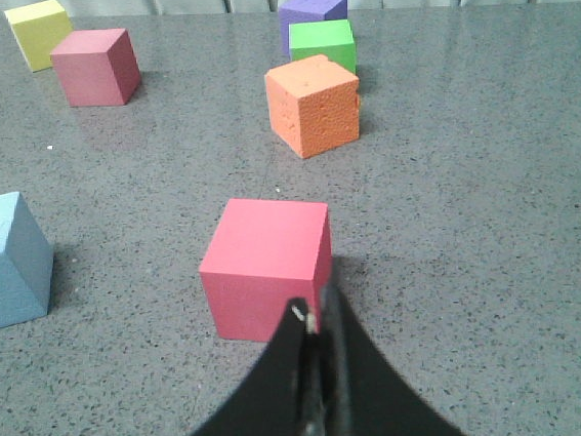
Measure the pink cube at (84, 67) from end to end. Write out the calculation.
Real size ≈ 8.6 cm
Edge pixels: (54, 69), (138, 66)
Size in pixels = √((138 - 54)² + (69 - 66)²) = 84 px
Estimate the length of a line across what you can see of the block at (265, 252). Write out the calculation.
Real size ≈ 8.3 cm
Edge pixels: (261, 341), (268, 200)
Size in pixels = √((268 - 261)² + (341 - 200)²) = 141 px
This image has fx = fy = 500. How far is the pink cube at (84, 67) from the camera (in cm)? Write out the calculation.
Depth = focal length × real size / size in pixels = 500 × 8.6 / 84 = 51.2 cm
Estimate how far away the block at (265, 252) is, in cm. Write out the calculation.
Depth = focal length × real size / size in pixels = 500 × 8.3 / 141 = 29.4 cm
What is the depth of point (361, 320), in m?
0.31
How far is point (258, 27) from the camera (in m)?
0.69
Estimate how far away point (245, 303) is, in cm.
27.9
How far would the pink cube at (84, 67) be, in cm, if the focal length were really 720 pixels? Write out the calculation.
Depth = focal length × real size / size in pixels = 720 × 8.6 / 84 = 73.7 cm
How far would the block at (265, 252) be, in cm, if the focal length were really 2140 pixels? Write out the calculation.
Depth = focal length × real size / size in pixels = 2140 × 8.3 / 141 = 126.0 cm
